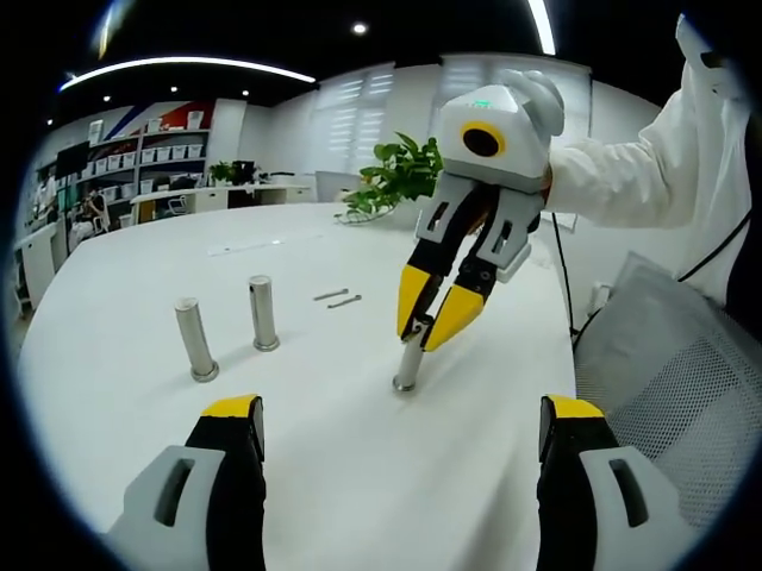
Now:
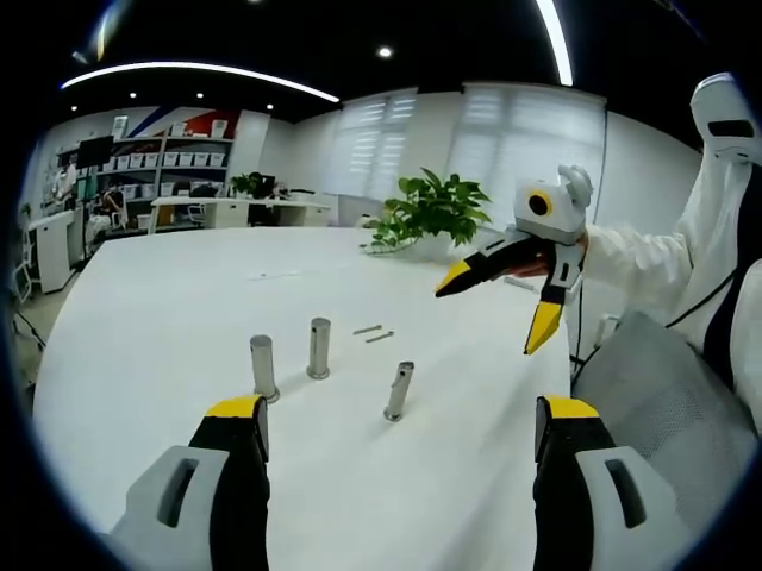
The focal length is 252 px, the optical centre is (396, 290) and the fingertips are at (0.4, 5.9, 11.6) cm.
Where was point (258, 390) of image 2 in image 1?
[194, 366]
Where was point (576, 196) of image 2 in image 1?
[541, 121]
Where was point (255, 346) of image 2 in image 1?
[178, 311]
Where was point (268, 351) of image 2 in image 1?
[194, 317]
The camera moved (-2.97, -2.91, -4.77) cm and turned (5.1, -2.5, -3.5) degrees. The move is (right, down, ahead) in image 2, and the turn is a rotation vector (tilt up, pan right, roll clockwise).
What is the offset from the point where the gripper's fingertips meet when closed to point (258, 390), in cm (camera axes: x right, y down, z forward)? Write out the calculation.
Same point in image 1: (194, 366)
Lens distortion: too large to triangulate
Depth by eye ≈ 19.4 cm
Right of the camera ≈ -12.7 cm
Down from the camera ≈ 9.2 cm
Offset = (right, down, depth) - fingertips = (-12.7, 9.2, 19.4) - (0.4, 5.9, 11.6) = (-13.1, 3.3, 7.8) cm
If I closed now, would that point be between the fingertips? no
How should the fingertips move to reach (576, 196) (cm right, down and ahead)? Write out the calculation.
Same point in image 1: (541, 121)
Lens distortion: too large to triangulate
Depth by eye ≈ 19.0 cm
Right of the camera ≈ 17.9 cm
Down from the camera ≈ -9.3 cm
Offset = (right, down, depth) - fingertips = (17.9, -9.3, 19.0) - (0.4, 5.9, 11.6) = (17.5, -15.2, 7.4) cm
If I closed now, would that point be between the fingertips? no
